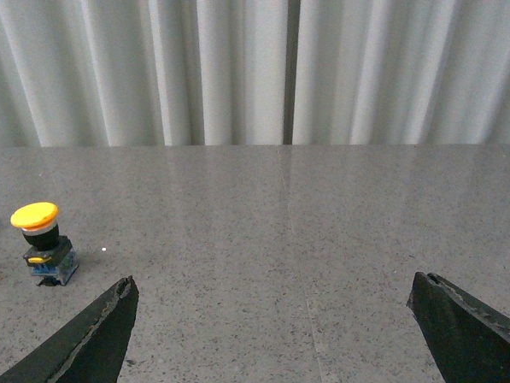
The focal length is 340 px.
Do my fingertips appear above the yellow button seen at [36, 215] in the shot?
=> no
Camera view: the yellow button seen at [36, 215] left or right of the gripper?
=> left
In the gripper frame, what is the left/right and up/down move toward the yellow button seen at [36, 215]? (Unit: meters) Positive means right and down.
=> (-0.188, 0.087)
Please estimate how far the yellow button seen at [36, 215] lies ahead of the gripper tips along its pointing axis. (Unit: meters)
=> 0.182
